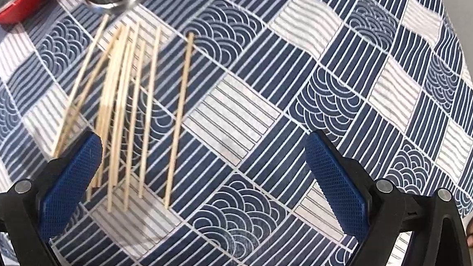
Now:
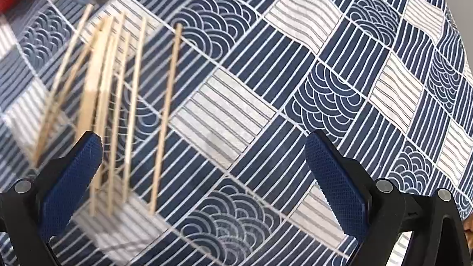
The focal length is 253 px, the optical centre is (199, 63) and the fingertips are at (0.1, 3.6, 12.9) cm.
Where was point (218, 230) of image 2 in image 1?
[227, 223]
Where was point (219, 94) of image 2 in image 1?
[228, 97]
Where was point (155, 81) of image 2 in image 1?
[169, 85]
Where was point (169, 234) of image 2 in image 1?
[181, 228]
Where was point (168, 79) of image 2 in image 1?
[181, 83]
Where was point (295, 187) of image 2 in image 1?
[299, 182]
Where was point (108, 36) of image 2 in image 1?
[124, 44]
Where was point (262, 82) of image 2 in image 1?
[268, 86]
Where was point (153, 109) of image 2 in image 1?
[167, 111]
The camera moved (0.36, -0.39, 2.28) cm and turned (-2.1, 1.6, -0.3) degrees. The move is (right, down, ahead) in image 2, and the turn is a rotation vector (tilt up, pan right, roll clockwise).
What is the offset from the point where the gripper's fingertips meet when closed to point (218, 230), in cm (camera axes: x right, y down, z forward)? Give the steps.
Same point in image 1: (227, 223)
Lens distortion: too large to triangulate
Depth by eye: about 19.5 cm
Right of the camera: about 1.7 cm
Down from the camera: about 15.4 cm
From the fingertips = (right, down, depth) - fingertips = (1.7, 15.4, 19.5) - (0.1, 3.6, 12.9) = (1.6, 11.8, 6.6) cm
Between the fingers? no
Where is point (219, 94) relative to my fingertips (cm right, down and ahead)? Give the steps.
Same point in image 1: (228, 97)
Lens distortion: small
Corrected for the turn = (228, 97) rotated by (2.1, -1.6, 0.3) degrees = (221, 88)
Parallax in y = 88 - 94 = -6 px, too small to triangulate
Depth by eye: about 24.1 cm
Right of the camera = (x - centre x) * depth / focal length = (219 - 199) * 24.1 / 253 = 1.9 cm
Down from the camera = (y - centre y) * depth / focal length = (94 - 63) * 24.1 / 253 = 3.0 cm
From the fingertips = (right, down, depth) - fingertips = (1.9, 3.0, 24.1) - (0.1, 3.6, 12.9) = (1.8, -0.6, 11.2) cm
Between the fingers? no
